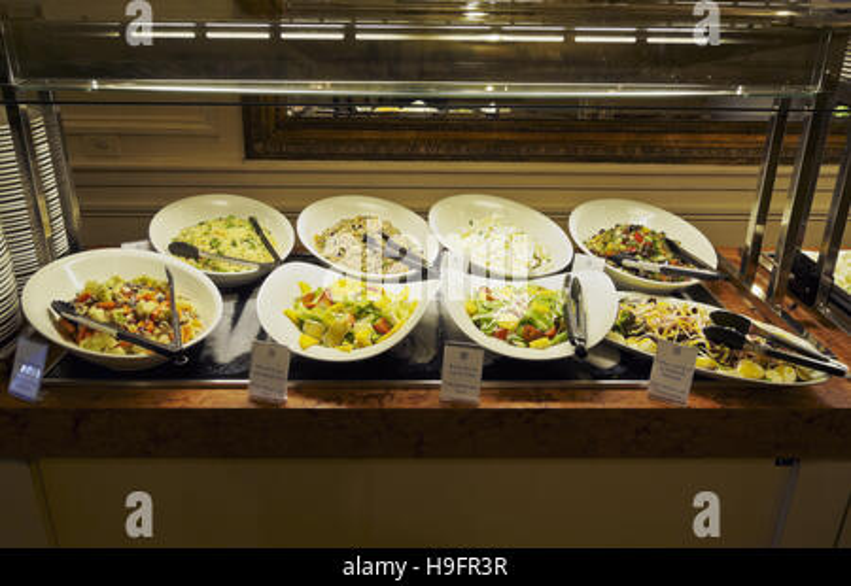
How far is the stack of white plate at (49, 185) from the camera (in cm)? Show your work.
Edges: (35, 115), (63, 255)
Physical size across the view ≈ 35.7 cm
Apparent size = √((63 - 35)² + (255 - 115)²) = 143 px
Focal length ≈ 610 px
Depth = focal length × physical size / apparent size = 610 × 35.7 / 143 = 152.3 cm
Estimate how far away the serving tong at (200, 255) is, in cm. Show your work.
Edges: (168, 246), (273, 266)
Physical size across the view ≈ 28.7 cm
Apparent size = √((273 - 168)² + (266 - 246)²) = 107 px
Depth = focal length × physical size / apparent size = 610 × 28.7 / 107 = 163.6 cm
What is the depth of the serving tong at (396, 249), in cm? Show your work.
Edges: (364, 234), (427, 272)
Physical size across the view ≈ 20.5 cm
Apparent size = √((427 - 364)² + (272 - 234)²) = 74 px
Depth = focal length × physical size / apparent size = 610 × 20.5 / 74 = 169.0 cm
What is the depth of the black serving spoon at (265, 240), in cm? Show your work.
Edges: (249, 216), (279, 263)
Physical size across the view ≈ 16.0 cm
Apparent size = √((279 - 249)² + (263 - 216)²) = 56 px
Depth = focal length × physical size / apparent size = 610 × 16.0 / 56 = 174.3 cm
